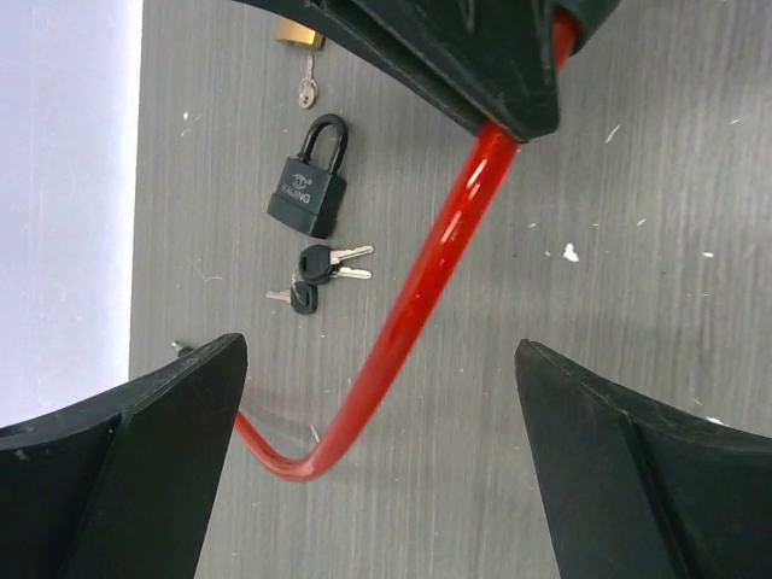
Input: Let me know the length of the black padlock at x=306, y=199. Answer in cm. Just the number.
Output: 8.6
